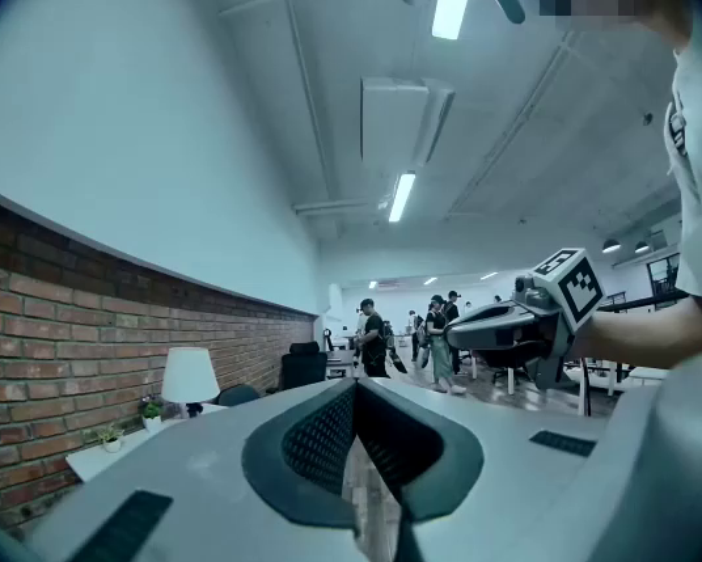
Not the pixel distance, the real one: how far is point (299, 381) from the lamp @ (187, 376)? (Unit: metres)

1.55 m

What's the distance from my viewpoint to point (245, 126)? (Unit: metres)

1.22 m

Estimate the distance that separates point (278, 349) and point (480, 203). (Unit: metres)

4.26 m

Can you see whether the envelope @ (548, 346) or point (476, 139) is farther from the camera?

Not in view

